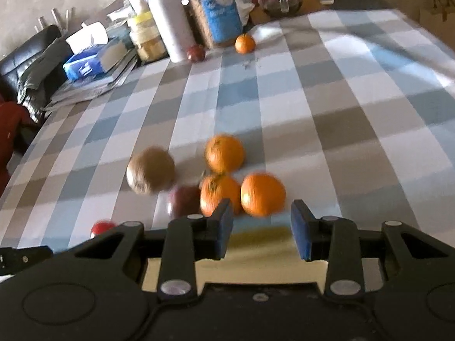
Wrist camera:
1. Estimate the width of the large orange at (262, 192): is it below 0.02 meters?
no
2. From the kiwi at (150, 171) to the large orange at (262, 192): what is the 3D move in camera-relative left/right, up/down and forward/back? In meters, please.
0.117 meters to the right; 0.010 meters down; 0.044 meters back
